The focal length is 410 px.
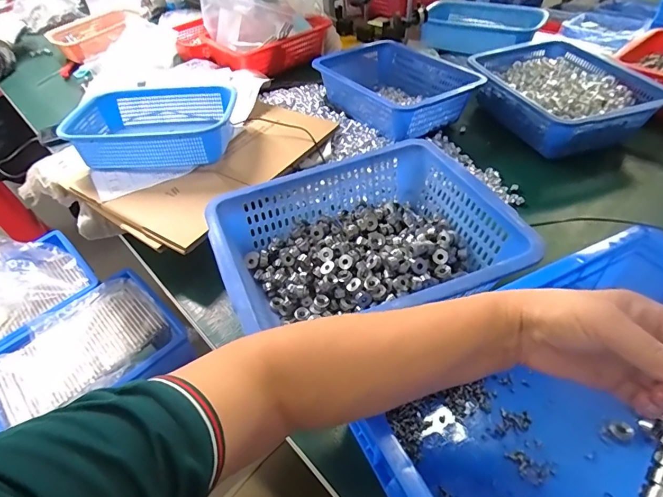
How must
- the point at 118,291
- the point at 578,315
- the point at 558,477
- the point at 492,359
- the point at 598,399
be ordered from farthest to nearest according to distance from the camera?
the point at 118,291, the point at 598,399, the point at 558,477, the point at 492,359, the point at 578,315

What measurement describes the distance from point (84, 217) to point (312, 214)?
38.7cm

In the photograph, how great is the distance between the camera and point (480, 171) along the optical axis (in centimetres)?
76.4

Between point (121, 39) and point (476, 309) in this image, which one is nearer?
point (476, 309)

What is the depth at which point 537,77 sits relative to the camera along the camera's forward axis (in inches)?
34.03

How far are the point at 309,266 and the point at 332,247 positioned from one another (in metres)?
0.041

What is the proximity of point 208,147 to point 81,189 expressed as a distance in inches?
9.05

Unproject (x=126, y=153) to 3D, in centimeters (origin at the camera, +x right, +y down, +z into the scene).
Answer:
(-35.3, -16.4, 68.0)

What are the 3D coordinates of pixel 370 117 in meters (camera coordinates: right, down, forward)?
(0.081, -0.279, 0.884)

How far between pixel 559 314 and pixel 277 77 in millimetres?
978

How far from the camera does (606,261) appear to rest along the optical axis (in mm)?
496

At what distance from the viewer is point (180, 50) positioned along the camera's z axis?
1.164 meters

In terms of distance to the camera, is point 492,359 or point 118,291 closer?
point 492,359

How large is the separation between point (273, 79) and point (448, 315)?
932 millimetres

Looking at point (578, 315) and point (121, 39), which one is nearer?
point (578, 315)

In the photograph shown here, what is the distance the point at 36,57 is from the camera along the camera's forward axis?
4.415ft

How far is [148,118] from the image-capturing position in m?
0.802

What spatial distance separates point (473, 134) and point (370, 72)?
28.9 cm

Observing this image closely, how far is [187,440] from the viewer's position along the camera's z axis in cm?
23.3

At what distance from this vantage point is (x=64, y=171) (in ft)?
2.639

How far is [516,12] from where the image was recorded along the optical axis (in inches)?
42.92

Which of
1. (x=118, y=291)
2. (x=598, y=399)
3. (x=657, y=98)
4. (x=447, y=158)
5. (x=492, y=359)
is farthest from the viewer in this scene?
(x=118, y=291)

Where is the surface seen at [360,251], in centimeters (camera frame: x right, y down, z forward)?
(3.8, 0.4, 56.9)
